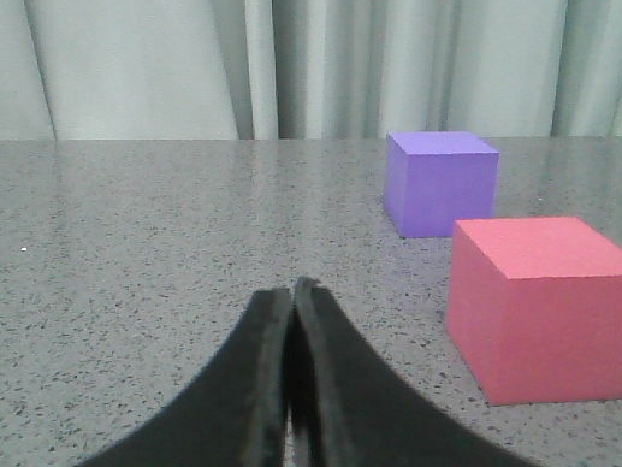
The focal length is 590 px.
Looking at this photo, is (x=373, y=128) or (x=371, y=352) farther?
(x=373, y=128)

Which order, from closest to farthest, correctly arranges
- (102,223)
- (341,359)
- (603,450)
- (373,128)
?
(341,359)
(603,450)
(102,223)
(373,128)

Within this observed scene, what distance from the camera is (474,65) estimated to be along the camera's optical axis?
0.661 m

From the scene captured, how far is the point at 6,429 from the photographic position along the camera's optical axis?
23.5 cm

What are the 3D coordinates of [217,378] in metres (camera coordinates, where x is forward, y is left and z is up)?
(0.083, 0.013, -0.020)

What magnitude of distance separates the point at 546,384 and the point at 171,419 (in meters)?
0.217

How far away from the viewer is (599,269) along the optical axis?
239 millimetres

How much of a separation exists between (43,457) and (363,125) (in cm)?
54.3

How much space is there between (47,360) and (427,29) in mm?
513

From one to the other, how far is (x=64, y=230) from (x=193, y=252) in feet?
0.333

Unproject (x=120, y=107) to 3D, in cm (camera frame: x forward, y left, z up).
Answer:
(62.7, 20.6, 13.6)

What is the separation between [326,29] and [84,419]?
0.485 m

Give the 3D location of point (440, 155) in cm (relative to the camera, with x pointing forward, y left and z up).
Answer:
(38.6, -8.5, 5.1)

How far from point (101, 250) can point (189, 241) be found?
0.056 m

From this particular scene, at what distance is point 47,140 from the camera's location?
63.2 cm

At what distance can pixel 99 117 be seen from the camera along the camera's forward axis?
63.0cm

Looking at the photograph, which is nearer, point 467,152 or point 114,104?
point 467,152

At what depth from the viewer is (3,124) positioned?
0.618 metres

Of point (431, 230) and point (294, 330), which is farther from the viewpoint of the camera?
point (431, 230)

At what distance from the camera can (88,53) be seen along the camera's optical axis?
60.3cm

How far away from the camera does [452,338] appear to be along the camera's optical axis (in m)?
0.295

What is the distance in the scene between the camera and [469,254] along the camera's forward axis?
0.268m

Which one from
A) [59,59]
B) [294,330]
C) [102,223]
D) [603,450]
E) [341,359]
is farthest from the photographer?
[59,59]
